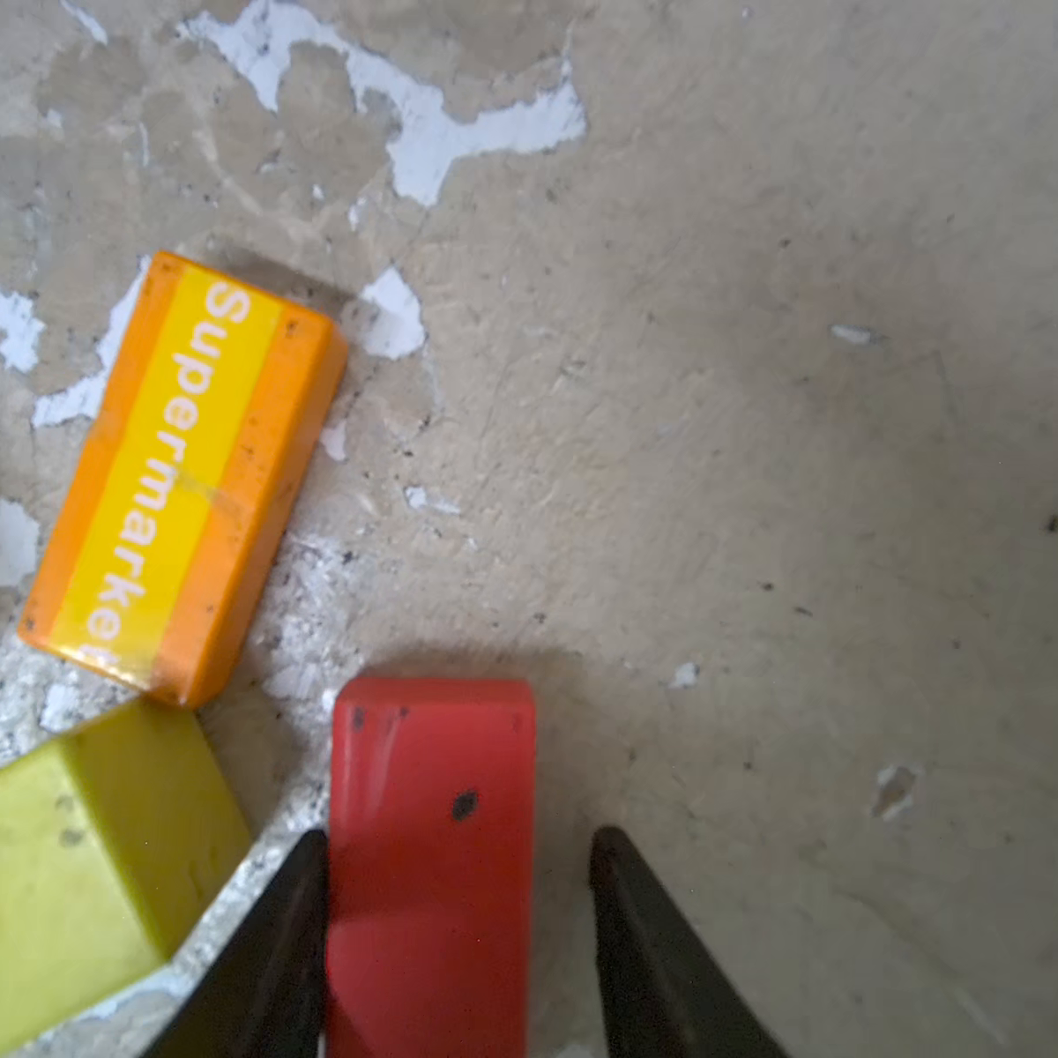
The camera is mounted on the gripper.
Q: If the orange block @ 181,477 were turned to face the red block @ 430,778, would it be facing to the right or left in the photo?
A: right
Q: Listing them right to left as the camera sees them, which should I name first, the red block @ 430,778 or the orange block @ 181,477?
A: the red block
